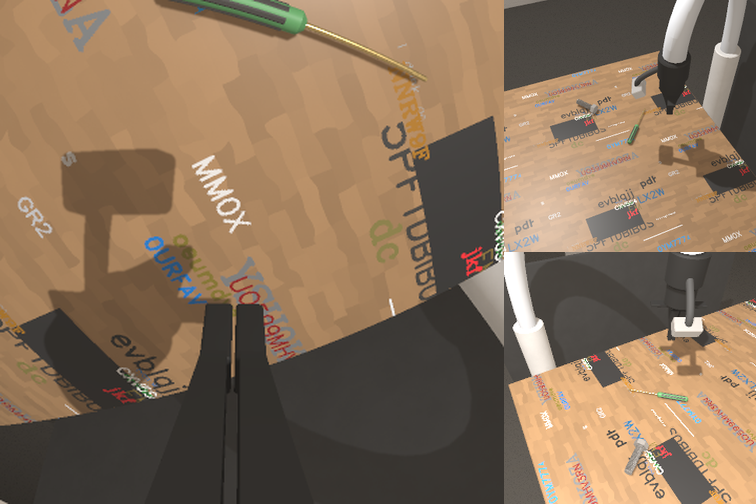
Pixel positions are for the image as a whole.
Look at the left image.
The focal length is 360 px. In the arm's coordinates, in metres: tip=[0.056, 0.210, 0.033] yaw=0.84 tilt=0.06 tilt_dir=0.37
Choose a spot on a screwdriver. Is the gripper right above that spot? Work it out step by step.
Screwdriver: at (252, 8)
Going straight down, the gripper lands at: (227, 183)
Error right in the image ≈ 0.009 m
Error up in the image ≈ 0.090 m
Image right, in the arm's axes = (cos(yaw), sin(yaw)) = (cos(0.84), sin(0.84)) = (0.667, 0.745)
Image up, in the arm's axes = (-sin(yaw), cos(yaw)) = (-0.745, 0.667)
Move = error right × image right + error up × image up = 0.009 × (0.667, 0.745) + 0.090 × (-0.745, 0.667) = (-0.061, 0.067) m
Target = tip + move = (0.056, 0.210) + (-0.061, 0.067) = (-0.005, 0.277) m
Distance to move = √((-0.061)² + 0.067²) = 0.091 m
Lined up (within 0.02 m)? 0.091 ≥ 0.02, so no
